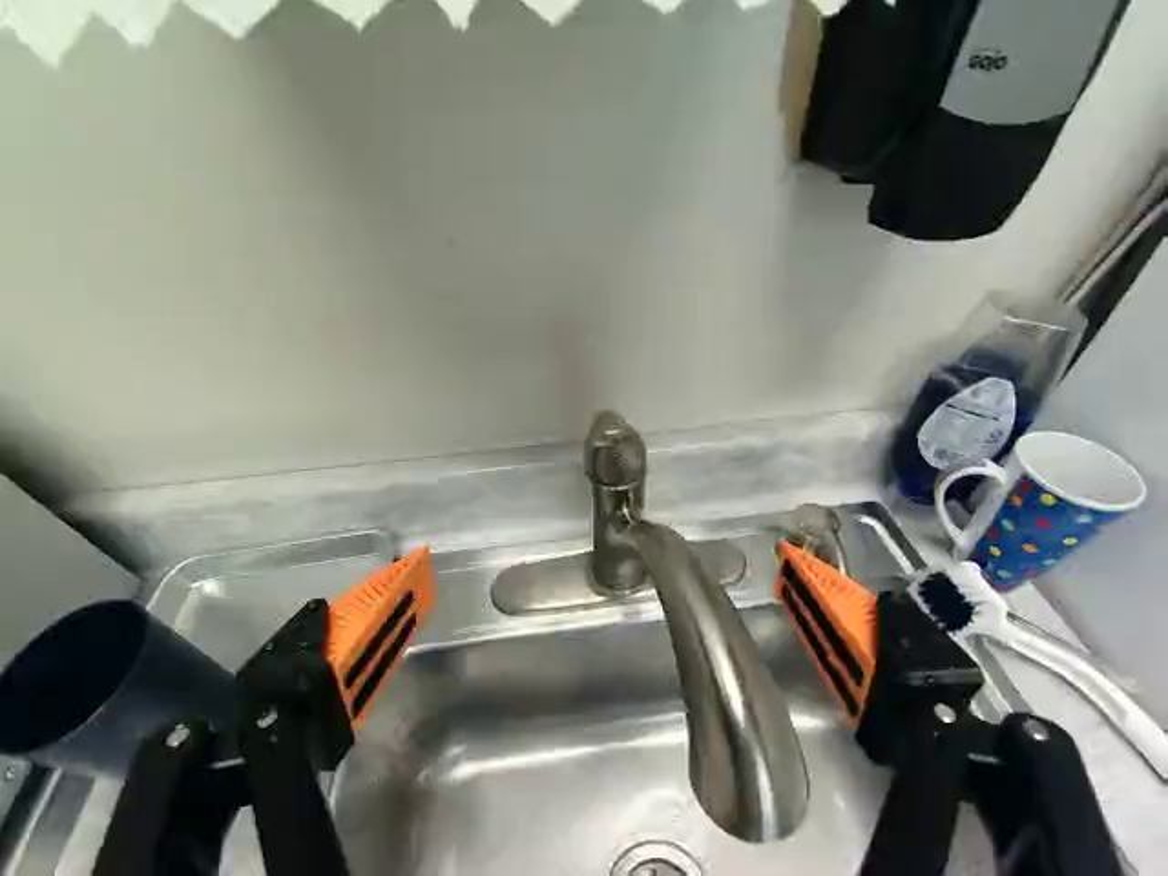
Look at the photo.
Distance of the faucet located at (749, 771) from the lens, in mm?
176mm
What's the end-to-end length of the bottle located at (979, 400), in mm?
207mm
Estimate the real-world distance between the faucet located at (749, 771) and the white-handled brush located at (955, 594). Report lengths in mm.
313mm
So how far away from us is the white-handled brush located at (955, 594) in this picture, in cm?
37.1cm
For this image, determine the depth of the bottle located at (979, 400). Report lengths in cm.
37.4cm
